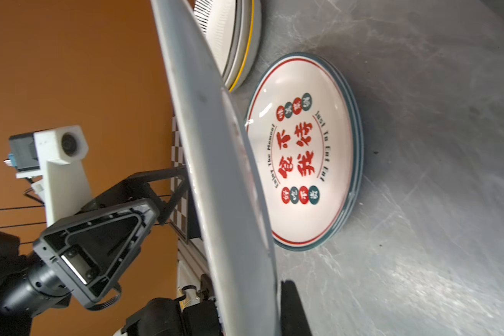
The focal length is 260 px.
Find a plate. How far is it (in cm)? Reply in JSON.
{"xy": [304, 125], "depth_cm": 28.6}
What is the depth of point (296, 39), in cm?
32.4
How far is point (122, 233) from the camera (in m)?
0.217
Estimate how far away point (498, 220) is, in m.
0.160
